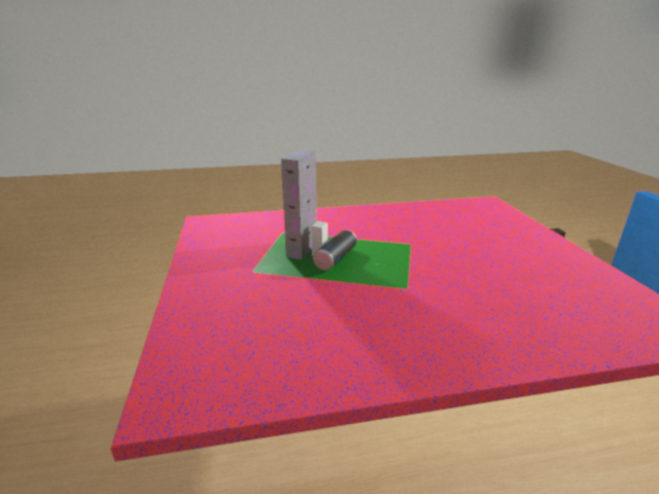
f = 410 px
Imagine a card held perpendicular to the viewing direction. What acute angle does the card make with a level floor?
64 degrees
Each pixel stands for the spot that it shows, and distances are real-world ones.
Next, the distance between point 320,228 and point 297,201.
4 inches
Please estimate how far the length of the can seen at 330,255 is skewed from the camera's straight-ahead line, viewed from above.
28 degrees
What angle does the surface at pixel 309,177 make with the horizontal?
90 degrees
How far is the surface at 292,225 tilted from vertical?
0 degrees
